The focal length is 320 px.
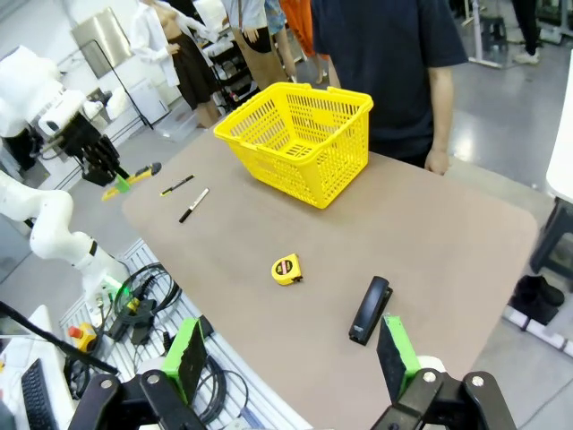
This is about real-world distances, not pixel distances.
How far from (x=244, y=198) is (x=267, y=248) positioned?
206mm

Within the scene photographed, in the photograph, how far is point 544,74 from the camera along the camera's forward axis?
2238 mm

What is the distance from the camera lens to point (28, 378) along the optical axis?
2.567 feet

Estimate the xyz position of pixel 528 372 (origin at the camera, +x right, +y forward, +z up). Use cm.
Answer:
(104.7, 101.5, -64.6)

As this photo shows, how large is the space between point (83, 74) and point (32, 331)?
401.2 cm

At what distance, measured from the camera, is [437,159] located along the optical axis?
0.916 m

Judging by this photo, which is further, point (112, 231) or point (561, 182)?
point (112, 231)

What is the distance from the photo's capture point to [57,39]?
2.814 meters

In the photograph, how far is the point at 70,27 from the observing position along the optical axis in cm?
284.3

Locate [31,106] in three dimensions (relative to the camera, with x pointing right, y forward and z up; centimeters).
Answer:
(-39.7, 37.2, 18.1)

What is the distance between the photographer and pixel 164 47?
6.681ft

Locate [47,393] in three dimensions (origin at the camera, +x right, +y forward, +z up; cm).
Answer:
(-76.5, 73.5, -54.9)

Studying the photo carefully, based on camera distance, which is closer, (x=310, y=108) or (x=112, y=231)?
(x=310, y=108)

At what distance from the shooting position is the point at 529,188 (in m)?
1.602

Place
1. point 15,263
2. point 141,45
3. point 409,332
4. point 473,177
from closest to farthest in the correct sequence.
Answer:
point 409,332 → point 473,177 → point 141,45 → point 15,263

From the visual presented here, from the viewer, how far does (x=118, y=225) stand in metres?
2.664

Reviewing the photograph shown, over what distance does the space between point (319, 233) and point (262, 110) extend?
15.95 inches

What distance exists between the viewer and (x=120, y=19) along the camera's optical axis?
3232mm

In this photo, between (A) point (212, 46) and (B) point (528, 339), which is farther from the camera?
(A) point (212, 46)

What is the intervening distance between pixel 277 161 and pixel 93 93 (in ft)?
13.079

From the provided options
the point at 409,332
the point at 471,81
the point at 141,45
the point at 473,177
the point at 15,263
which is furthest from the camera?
the point at 15,263

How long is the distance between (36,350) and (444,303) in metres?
1.300

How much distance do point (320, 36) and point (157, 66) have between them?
12.565ft
